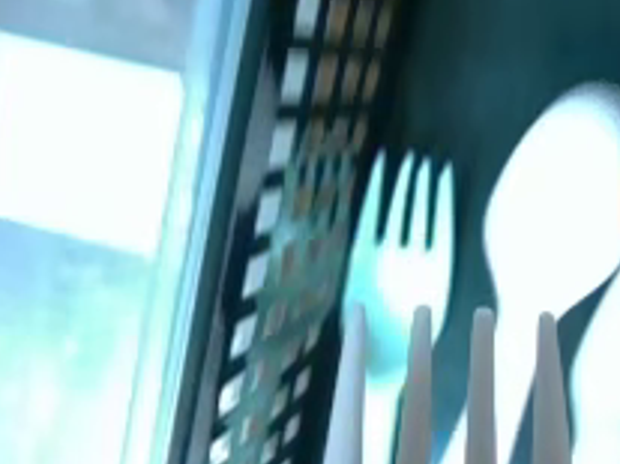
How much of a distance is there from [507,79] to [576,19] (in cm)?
2.0

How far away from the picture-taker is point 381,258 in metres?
0.227

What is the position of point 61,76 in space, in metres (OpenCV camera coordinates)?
(-0.060, -0.038, 0.254)

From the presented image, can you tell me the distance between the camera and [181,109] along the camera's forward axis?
0.810 feet

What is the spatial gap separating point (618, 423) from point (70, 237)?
147 mm

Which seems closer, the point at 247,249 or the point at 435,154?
the point at 247,249

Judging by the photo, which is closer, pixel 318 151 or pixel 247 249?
pixel 247 249

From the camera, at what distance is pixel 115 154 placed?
25.4 cm

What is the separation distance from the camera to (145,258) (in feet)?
0.843

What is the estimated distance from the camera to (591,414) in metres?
0.225

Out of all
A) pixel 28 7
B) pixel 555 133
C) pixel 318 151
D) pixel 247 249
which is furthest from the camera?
pixel 28 7

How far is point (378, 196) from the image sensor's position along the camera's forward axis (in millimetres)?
226

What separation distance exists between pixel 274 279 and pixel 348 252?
0.047 m

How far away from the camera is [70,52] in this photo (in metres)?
0.253

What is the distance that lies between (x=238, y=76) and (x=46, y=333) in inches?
5.79

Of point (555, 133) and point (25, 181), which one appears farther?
point (25, 181)

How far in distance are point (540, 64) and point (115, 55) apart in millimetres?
104

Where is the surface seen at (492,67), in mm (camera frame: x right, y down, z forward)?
(42, -37, 218)

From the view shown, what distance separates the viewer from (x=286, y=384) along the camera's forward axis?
8.21 inches

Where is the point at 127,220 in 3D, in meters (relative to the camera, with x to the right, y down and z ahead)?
(-0.045, -0.003, 0.257)

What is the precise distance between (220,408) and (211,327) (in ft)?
0.066

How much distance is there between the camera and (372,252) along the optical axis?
0.228m

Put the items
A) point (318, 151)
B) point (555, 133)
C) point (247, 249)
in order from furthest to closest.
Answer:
1. point (555, 133)
2. point (318, 151)
3. point (247, 249)
